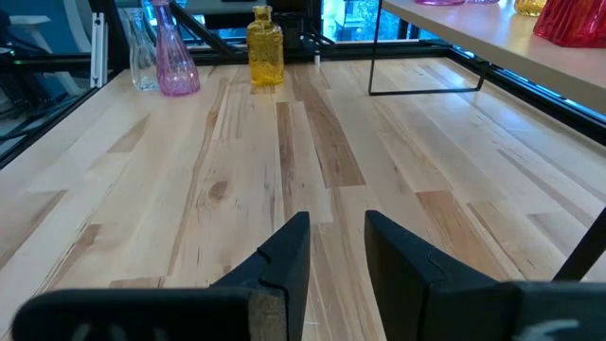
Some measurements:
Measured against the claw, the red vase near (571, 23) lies right.
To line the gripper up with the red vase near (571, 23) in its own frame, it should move 17 centimeters to the right and 8 centimeters up.
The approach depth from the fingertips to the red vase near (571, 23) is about 14 centimeters.
